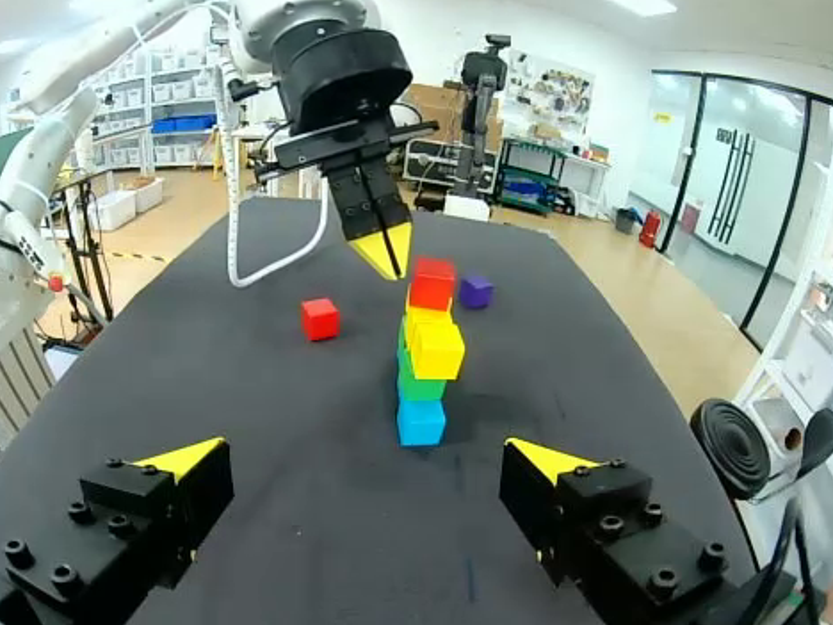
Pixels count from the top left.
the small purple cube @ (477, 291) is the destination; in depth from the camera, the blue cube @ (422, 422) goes farther
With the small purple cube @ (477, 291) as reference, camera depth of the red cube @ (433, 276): closer.
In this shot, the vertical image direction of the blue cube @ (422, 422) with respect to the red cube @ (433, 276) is down.
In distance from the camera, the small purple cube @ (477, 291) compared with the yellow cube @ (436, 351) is farther.
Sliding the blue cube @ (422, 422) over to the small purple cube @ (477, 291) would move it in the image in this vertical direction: up.
